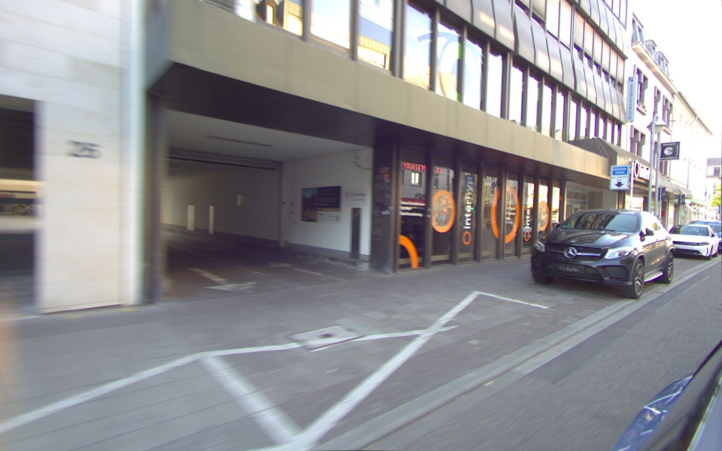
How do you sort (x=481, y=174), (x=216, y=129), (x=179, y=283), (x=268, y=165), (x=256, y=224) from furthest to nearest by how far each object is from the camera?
(x=256, y=224) → (x=268, y=165) → (x=481, y=174) → (x=216, y=129) → (x=179, y=283)

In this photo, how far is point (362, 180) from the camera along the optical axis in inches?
379

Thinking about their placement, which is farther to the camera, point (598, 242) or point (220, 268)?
point (220, 268)

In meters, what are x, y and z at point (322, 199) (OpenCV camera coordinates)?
(-0.98, -0.61, 10.87)

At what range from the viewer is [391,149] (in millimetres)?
8757

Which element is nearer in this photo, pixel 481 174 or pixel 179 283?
pixel 179 283

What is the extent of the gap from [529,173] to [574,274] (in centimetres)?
743

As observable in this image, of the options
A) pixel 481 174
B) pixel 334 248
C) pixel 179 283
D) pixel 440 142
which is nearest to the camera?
pixel 179 283

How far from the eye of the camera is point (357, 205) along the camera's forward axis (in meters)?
9.74

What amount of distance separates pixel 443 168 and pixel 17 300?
34.9ft

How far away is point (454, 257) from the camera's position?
1060 centimetres

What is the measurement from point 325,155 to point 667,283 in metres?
9.08

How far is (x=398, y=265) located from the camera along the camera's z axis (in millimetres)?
10014

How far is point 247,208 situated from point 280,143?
595 centimetres

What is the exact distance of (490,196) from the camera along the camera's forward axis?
40.9ft

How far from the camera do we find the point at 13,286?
5926 millimetres

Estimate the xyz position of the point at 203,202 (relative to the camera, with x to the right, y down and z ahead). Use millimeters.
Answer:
(-7618, -924, 18618)

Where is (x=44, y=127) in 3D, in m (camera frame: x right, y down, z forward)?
(-3.80, -1.10, 4.56)

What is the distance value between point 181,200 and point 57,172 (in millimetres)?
17869

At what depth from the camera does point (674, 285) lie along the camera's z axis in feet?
28.2

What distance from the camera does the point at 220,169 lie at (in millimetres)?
16066

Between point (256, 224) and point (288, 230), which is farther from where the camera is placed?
point (256, 224)

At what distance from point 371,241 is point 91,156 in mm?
5975
